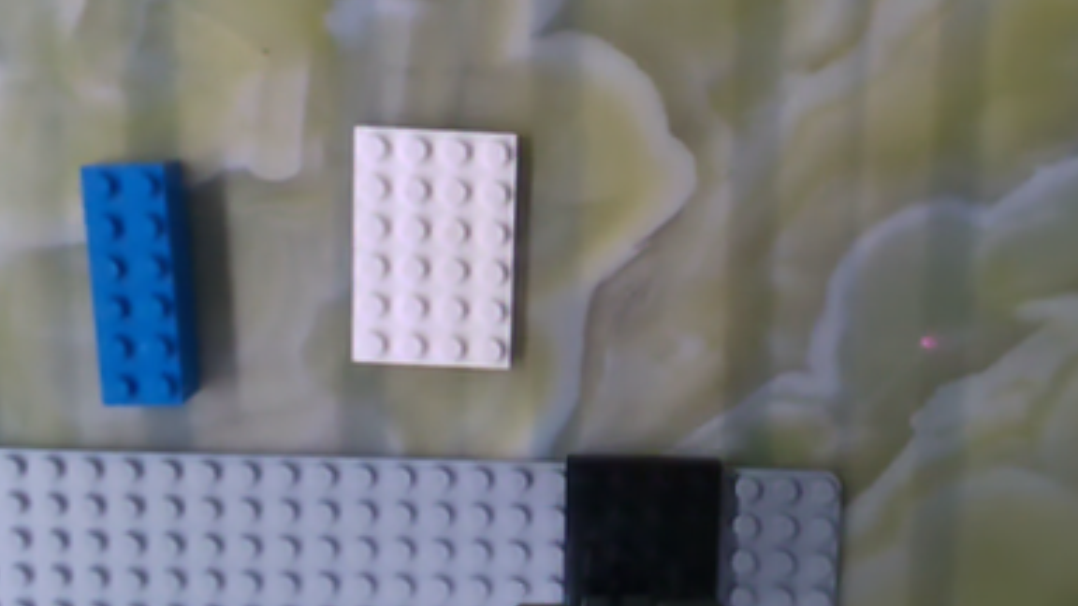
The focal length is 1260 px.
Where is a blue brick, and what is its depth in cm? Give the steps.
Position in the image: (138, 237)
Opposite edges: (131, 165), (153, 405)
Size in pixels = √((153 - 131)² + (405 - 165)²) = 241 px
Real size ≈ 4.7 cm
Distance from the camera = focal length · real size / size in pixels = 1260 · 4.7 / 241 = 24.6 cm
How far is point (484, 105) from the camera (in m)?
0.25
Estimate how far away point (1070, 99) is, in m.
0.25
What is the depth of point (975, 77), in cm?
25.0
